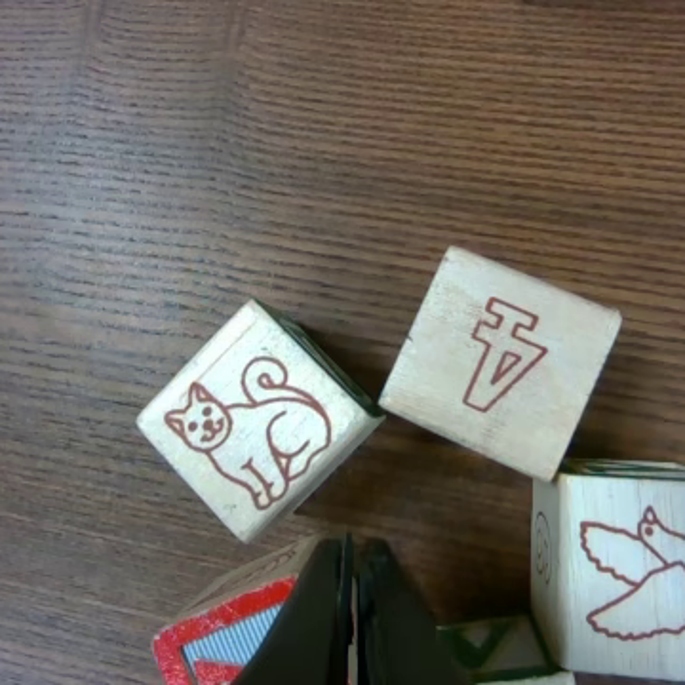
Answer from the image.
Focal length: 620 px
(1) In a horizontally mirrored copy of this shot, the cat cube near (259, 419) sits on which side of the circle, left or right?
Solution: right
(2) Suppose the frame were flipped horizontally; would the letter cube near (499, 362) then be leftward of the cat cube near (259, 419)?
Solution: yes
(3) Which side edge, left or right, could the bird cube near (645, 562) reach with the shorter sideways trip?
Solution: right
(4) If an object sitting exactly at the photo's centre swapped places with the bird cube near (645, 562), which way would that object move, left or right?
Solution: right
(5) Dragging a cursor across the photo from the left edge to the right edge, which would it pass first, the circle or the red-faced cube near (223, 644)?
Solution: the red-faced cube
(6) Which side of the red-faced cube near (223, 644) needs a block so the letter cube near (499, 362) can't slide sideways into it, left or right, from the camera's view?
Solution: right
